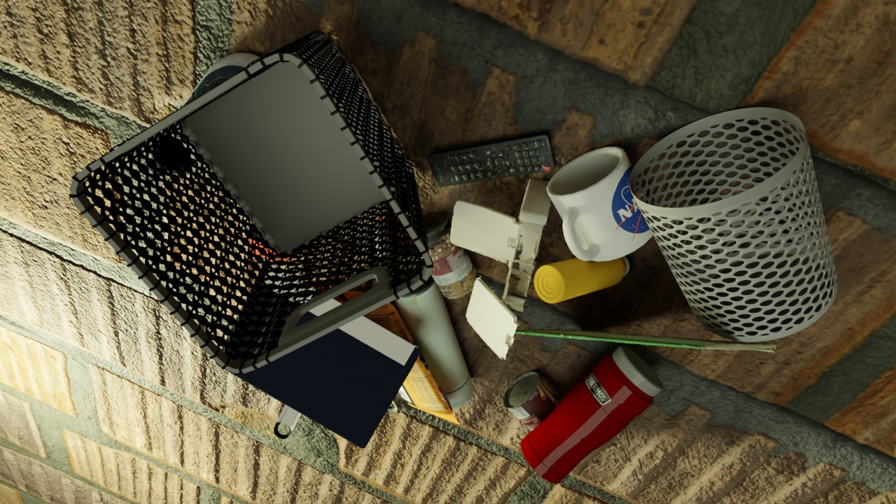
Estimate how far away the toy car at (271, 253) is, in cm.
94.3
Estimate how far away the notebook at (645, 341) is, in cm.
73.4
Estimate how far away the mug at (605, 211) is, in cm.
69.6
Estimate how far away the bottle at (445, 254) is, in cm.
84.7
